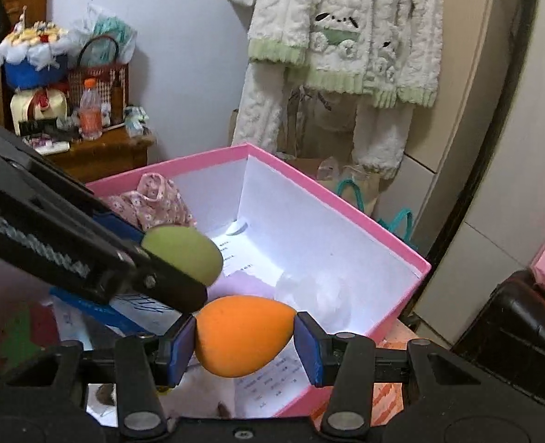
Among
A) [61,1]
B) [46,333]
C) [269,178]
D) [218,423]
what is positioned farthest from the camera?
[61,1]

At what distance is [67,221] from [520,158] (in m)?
0.921

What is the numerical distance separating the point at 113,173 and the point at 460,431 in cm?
100.2

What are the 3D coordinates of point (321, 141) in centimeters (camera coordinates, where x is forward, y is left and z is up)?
(131.0, -19.4, 31.0)

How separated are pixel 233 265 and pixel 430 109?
91.1 centimetres

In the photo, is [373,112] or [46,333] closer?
[46,333]

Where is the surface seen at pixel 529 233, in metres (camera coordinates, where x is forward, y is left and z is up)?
(0.705, -0.665, -0.018)

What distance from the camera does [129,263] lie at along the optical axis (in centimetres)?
10.8

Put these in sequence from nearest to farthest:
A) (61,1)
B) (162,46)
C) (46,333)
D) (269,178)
1. (46,333)
2. (269,178)
3. (61,1)
4. (162,46)

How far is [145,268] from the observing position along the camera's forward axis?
0.404 ft

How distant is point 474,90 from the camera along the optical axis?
0.844 meters

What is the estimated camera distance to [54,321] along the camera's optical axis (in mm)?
201

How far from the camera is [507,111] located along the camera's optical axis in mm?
704

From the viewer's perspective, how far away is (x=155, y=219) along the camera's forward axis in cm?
24.4

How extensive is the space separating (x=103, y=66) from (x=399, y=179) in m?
1.044

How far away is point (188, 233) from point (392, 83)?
855 mm

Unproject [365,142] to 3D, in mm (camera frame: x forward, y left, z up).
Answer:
(1060, -300, 255)

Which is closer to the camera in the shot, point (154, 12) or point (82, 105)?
point (82, 105)

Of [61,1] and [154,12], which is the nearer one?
[61,1]

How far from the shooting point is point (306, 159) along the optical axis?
1.144 m

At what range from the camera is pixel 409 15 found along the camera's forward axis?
0.756 metres

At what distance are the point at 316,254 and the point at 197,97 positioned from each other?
3.822ft

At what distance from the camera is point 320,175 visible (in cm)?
106.6
